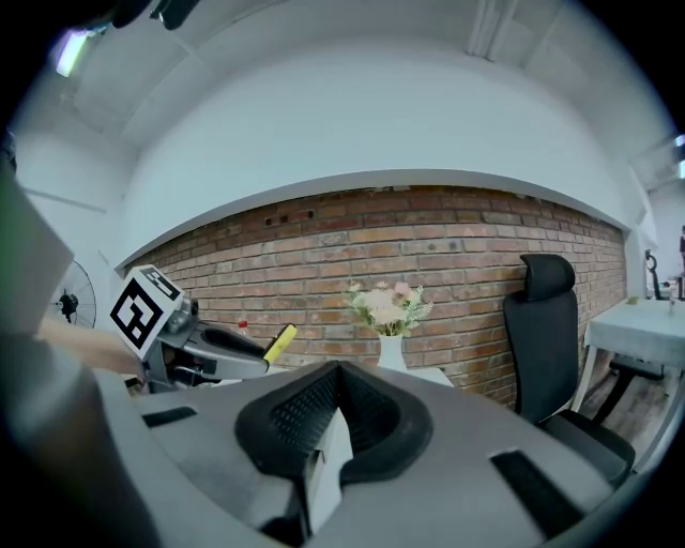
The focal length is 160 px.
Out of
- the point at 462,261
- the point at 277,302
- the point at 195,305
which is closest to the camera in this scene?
the point at 195,305

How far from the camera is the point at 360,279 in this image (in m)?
0.559

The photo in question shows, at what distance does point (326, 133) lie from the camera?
46.4 cm

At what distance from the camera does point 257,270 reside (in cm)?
62.6

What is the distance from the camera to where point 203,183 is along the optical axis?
0.555 meters

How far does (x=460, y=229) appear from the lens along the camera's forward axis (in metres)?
0.505

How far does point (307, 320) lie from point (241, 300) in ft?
1.051

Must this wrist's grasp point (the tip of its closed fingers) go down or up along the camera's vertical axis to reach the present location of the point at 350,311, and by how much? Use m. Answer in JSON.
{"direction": "down", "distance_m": 0.073}

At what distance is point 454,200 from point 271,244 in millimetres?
738

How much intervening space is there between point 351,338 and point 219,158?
979 mm

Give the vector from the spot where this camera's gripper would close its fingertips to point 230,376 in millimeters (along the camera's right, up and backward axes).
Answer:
(-118, -58, -35)

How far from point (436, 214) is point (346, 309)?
1.565 ft

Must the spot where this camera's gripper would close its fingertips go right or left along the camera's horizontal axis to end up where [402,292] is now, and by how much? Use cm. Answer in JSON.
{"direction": "right", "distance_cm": 15.3}

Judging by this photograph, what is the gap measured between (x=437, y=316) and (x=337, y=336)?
0.360 metres

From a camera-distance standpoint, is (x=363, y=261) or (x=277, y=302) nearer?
(x=363, y=261)

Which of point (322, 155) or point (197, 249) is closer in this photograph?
point (322, 155)

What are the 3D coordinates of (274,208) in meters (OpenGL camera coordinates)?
(-0.288, 0.288, -0.625)

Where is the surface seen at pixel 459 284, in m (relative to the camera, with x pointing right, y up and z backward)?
(0.414, -0.028, -0.501)

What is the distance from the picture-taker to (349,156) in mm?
446

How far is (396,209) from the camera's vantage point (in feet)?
1.794

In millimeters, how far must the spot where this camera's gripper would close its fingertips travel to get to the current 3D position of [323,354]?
523

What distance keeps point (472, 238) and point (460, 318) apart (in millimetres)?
297

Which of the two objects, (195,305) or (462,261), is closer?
(195,305)

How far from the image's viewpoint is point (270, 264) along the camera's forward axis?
61.6 centimetres

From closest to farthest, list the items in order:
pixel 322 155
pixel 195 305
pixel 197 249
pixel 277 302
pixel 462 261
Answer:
pixel 195 305
pixel 322 155
pixel 462 261
pixel 277 302
pixel 197 249

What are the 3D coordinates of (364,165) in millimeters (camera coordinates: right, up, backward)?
(66, 340, -437)

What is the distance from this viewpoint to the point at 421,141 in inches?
16.18
